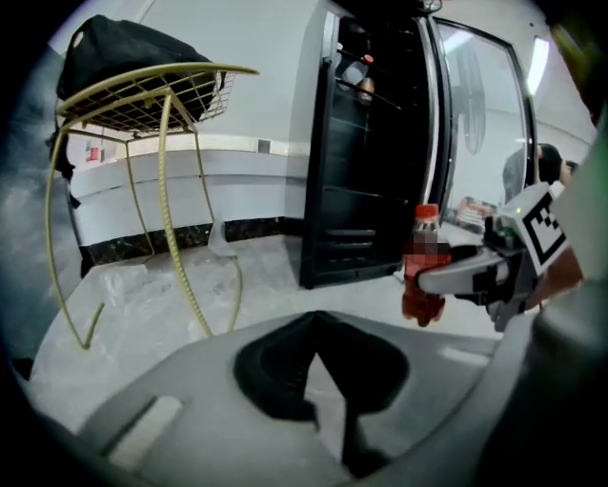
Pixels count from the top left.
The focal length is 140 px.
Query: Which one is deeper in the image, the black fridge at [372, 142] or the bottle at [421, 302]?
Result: the black fridge
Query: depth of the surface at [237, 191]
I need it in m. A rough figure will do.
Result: 0.58 meters
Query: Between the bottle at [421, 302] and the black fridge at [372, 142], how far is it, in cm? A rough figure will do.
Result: 64 centimeters
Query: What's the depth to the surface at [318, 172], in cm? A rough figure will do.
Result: 26 centimeters
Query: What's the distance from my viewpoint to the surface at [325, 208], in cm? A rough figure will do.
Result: 49 centimeters
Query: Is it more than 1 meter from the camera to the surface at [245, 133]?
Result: no
